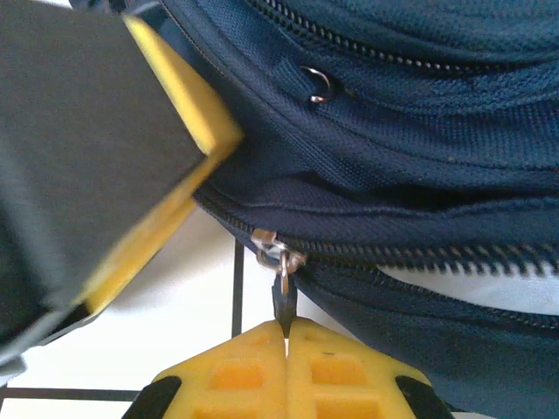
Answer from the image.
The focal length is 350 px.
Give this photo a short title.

Gripper at a Zipper Pull

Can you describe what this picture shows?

Yellow gripper fingers are at the pull of a zipper on a navy blue fabric bag, with a dark object with yellow edges to the left and a white surface with dark lines below.

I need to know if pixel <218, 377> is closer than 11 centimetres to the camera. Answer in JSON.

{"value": true}

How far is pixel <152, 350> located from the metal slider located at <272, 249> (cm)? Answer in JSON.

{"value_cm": 7.8}

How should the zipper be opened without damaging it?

Pull gently along its track.

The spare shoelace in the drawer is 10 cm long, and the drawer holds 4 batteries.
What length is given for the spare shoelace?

The spare shoelace is 10 cm long.

